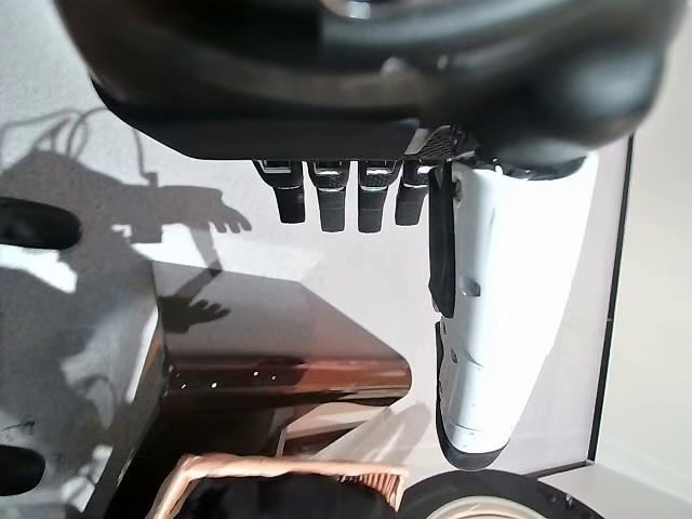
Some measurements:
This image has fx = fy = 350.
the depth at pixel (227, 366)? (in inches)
13.5

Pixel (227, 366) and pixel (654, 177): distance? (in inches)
72.4

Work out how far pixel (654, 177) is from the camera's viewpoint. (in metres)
1.460

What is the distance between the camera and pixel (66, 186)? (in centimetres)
56.1

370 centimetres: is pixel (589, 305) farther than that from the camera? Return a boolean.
False

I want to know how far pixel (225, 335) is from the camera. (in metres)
0.396

